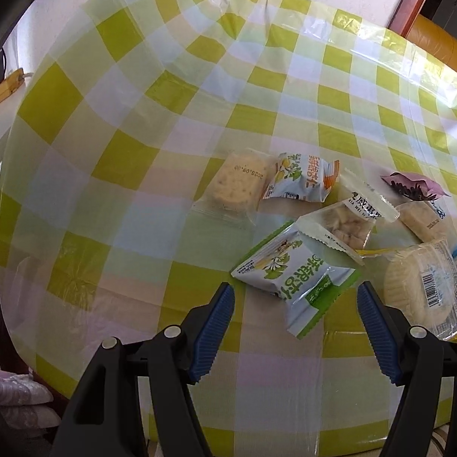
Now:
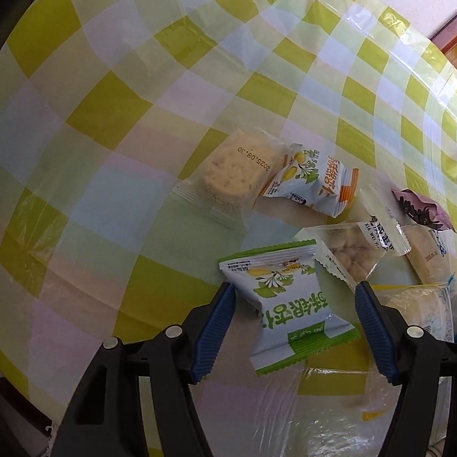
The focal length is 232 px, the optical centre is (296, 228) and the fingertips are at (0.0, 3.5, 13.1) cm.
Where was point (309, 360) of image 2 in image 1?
[328, 315]
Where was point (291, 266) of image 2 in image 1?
[284, 248]
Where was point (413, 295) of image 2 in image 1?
[409, 251]
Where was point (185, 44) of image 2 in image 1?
[172, 95]
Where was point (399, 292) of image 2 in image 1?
[396, 251]
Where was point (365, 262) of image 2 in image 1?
[360, 233]
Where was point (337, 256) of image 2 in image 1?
[335, 234]
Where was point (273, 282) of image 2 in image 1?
[276, 265]
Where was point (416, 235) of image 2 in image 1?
[415, 210]
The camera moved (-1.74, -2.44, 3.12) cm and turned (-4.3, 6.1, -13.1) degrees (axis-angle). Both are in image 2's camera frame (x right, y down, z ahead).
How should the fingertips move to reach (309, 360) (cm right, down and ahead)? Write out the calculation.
Same point in image 1: (328, 315)
Lens distortion: too large to triangulate
Depth by eye ≈ 13.0 cm
Right of the camera ≈ 0.8 cm
Down from the camera ≈ 8.4 cm
From the fingertips = (right, down, depth) − fingertips = (0.8, 8.4, 13.0) − (0.0, 3.5, 13.1) = (0.8, 4.9, -0.1) cm
Between the fingers? no
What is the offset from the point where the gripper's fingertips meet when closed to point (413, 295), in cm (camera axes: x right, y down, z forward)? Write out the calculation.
Same point in image 1: (409, 251)
Lens distortion: too large to triangulate
Depth by eye ≈ 14.1 cm
Right of the camera ≈ 8.1 cm
Down from the camera ≈ 4.6 cm
From the fingertips = (right, down, depth) − fingertips = (8.1, 4.6, 14.1) − (0.0, 3.5, 13.1) = (8.1, 1.1, 1.0) cm
Between the fingers? no
